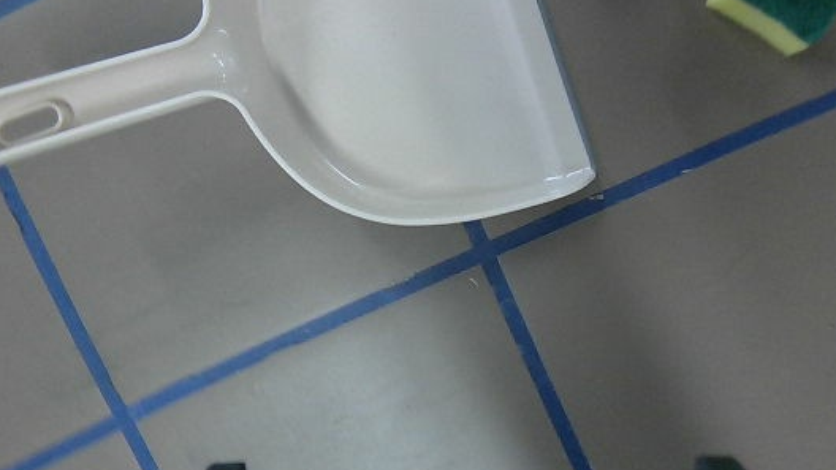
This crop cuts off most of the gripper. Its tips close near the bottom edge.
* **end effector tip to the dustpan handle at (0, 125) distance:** 30 cm.
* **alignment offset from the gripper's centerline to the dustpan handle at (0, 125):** Left by 21 cm / up by 7 cm.
